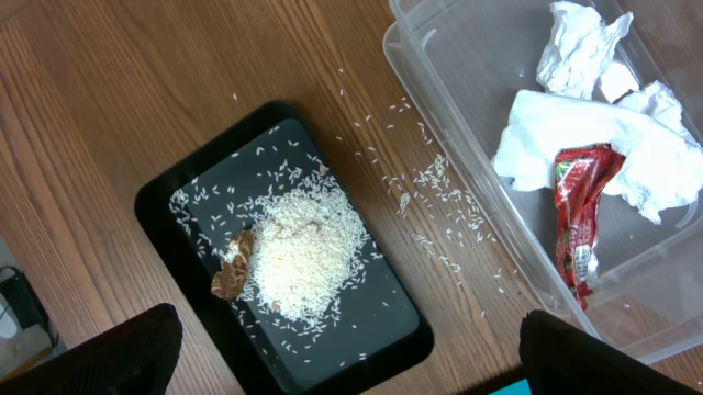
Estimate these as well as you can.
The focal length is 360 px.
tcp to the brown scrap at pixel <233, 269> along the approach axis, how far
(Unit: cm) Return JSON. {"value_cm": 21.2}
If the gripper moves 10 centimeters in the direction it points, is it still short of the red wrapper at pixel <577, 209>, or not? Return JSON. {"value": true}
How far do I need to slide sideways to line up with the brown scrap at pixel <233, 269> (cm)? Return JSON. Use signs: + is right. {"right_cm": -11.7}
For the next grasp on the red wrapper at pixel <577, 209>, shift left or shift right? Return JSON. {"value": "right"}
